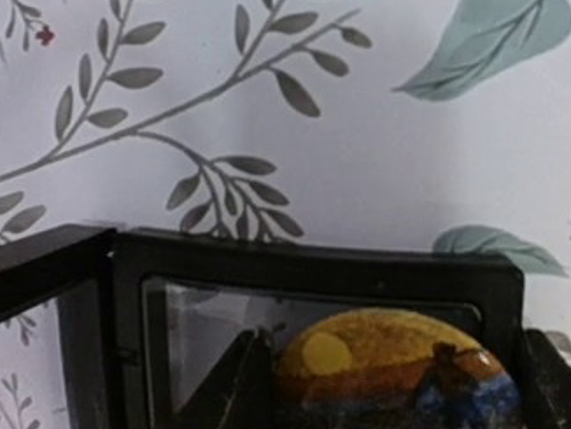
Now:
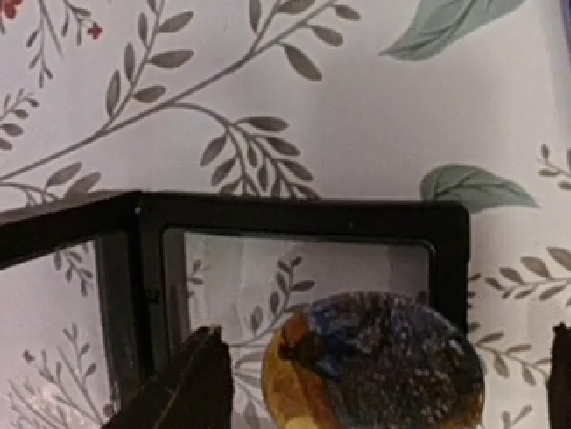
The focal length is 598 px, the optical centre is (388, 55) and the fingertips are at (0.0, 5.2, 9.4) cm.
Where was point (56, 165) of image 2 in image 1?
out of view
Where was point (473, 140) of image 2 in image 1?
[497, 198]
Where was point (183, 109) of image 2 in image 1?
[147, 139]
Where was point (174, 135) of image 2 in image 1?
[135, 170]
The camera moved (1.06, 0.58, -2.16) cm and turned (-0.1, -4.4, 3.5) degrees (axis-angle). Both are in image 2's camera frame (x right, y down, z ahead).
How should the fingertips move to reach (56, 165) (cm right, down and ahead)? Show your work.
Match in image 1: out of view, so can't triangulate
Estimated depth ≈ 13.0 cm
Right of the camera ≈ -8.2 cm
Down from the camera ≈ 2.7 cm
From the fingertips = (right, down, depth) - fingertips = (-8.2, 2.7, 13.0) - (0.0, 5.2, 9.4) = (-8.2, -2.5, 3.6) cm
Is that point where the fingertips would close? no
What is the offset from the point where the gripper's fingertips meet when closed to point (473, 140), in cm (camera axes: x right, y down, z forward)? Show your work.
Match in image 1: (497, 198)
Lens distortion: small
Corrected for the turn = (497, 198) rotated by (0.1, 4.4, -3.5) degrees = (554, 191)
Disparity in x = 554 - 473 = 81 px
Pixels from centre = 554 - 388 = 166 px
Depth = (focal length * move right - pixels from centre * move ahead) / disparity = (598 * 1.06 - 166 * (-2.16)) / 81 = (633.88 - (-358.56)) / 81 = 992.44 / 81 = 12.3 cm
Right of the camera = (x - centre x) * depth / focal length = (473 - 388) * 12.3 / 598 = 1.7 cm
Down from the camera = (y - centre y) * depth / focal length = (140 - 55) * 12.3 / 598 = 1.7 cm
From the fingertips = (right, down, depth) - fingertips = (1.7, 1.7, 12.3) - (0.0, 5.2, 9.4) = (1.7, -3.5, 2.9) cm
Is that point where the fingertips would close? no
